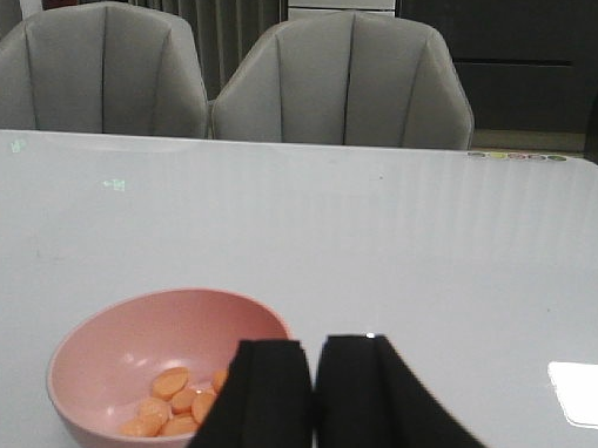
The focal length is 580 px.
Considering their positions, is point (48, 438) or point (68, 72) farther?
point (68, 72)

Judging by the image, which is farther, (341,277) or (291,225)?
(291,225)

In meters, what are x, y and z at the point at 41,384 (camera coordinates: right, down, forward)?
(-0.171, 0.107, 0.388)

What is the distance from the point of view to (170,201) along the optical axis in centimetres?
67.3

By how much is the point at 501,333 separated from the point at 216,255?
10.38 inches

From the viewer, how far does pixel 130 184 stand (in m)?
0.718

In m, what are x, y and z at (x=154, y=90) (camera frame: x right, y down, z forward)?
(-0.286, -0.264, 1.148)

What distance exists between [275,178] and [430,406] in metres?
0.666

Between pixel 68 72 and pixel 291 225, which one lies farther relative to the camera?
pixel 68 72

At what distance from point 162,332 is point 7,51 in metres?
0.981

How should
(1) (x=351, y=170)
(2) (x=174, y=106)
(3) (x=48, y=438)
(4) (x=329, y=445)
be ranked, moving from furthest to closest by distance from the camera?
1. (2) (x=174, y=106)
2. (1) (x=351, y=170)
3. (3) (x=48, y=438)
4. (4) (x=329, y=445)

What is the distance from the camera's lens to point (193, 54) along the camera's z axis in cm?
112.9

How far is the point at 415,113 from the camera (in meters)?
1.074

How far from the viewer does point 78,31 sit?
1.175m

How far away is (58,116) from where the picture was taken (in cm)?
118.8

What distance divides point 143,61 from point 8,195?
1.815 ft

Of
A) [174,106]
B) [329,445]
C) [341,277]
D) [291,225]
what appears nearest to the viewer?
[329,445]

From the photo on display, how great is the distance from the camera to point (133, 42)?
1.160 m

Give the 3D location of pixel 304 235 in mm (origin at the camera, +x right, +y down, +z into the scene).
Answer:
(6, 12, 597)

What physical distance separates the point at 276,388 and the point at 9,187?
0.708m

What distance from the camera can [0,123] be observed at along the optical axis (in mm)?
1134

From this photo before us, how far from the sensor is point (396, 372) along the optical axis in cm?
9.7

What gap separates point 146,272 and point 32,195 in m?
0.249
